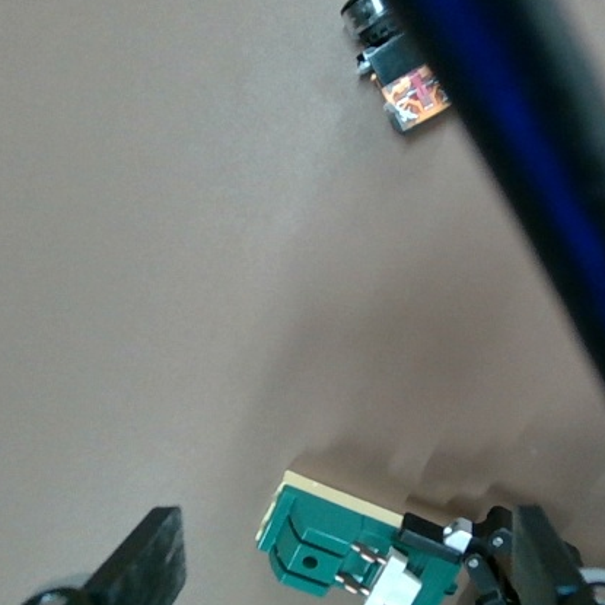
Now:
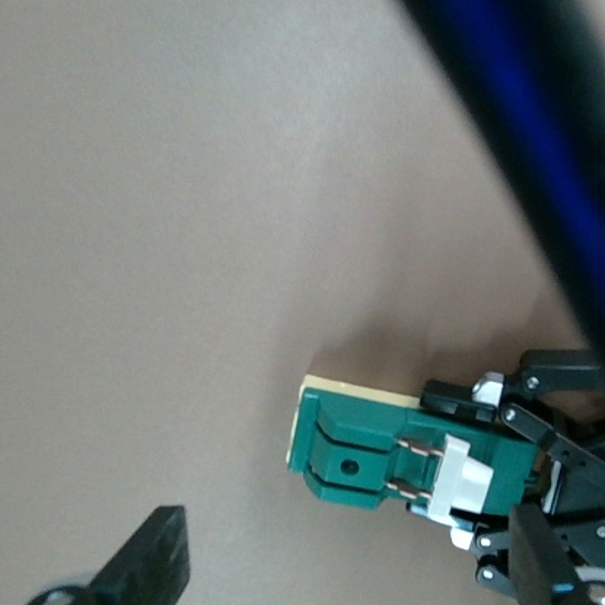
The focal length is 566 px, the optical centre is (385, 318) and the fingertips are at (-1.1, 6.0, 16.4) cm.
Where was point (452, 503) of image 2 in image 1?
[385, 603]
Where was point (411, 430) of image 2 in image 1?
[364, 538]
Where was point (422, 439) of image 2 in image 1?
[370, 546]
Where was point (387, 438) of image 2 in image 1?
[345, 545]
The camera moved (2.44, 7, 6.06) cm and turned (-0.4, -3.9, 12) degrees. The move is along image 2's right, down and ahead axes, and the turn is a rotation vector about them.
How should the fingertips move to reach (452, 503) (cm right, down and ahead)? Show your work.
In image 1: (385, 603)
Lens distortion: small
Corrected for the turn = (385, 603) rotated by (0.4, 3.9, -12) degrees = (482, 589)
Parallax in y = 589 − 503 = 86 px
Pixels from centre = 589 − 318 = 271 px
Depth = (focal length × move down − pixels from centre × move ahead) / parallax = (566 × 7 − 271 × 6.06) / 86 = (3962 − 1642.26) / 86 = 2319.74 / 86 = 27.0 cm
Right of the camera = (x − centre x) × depth / focal length = (452 − 385) × 27.0 / 566 = 3.2 cm
Down from the camera = (y − centre y) × depth / focal length = (503 − 318) × 27.0 / 566 = 8.8 cm
Offset = (right, down, depth) − fingertips = (3.2, 8.8, 27.0) − (-1.1, 6.0, 16.4) = (4.3, 2.8, 10.6) cm
Between the fingers? no
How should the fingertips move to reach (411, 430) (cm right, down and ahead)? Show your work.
In image 1: (364, 538)
Lens distortion: small
Corrected for the turn = (364, 538) rotated by (0.4, 3.9, -12) degrees = (448, 530)
Parallax in y = 530 − 430 = 100 px
Pixels from centre = 530 − 318 = 212 px
Depth = (focal length × move down − pixels from centre × move ahead) / parallax = (566 × 7 − 212 × 6.06) / 100 = (3962 − 1284.72) / 100 = 2677.28 / 100 = 26.8 cm
Right of the camera = (x − centre x) × depth / focal length = (411 − 385) × 26.8 / 566 = 1.2 cm
Down from the camera = (y − centre y) × depth / focal length = (430 − 318) × 26.8 / 566 = 5.3 cm
Offset = (right, down, depth) − fingertips = (1.2, 5.3, 26.8) − (-1.1, 6.0, 16.4) = (2.3, -0.7, 10.4) cm
Between the fingers? no
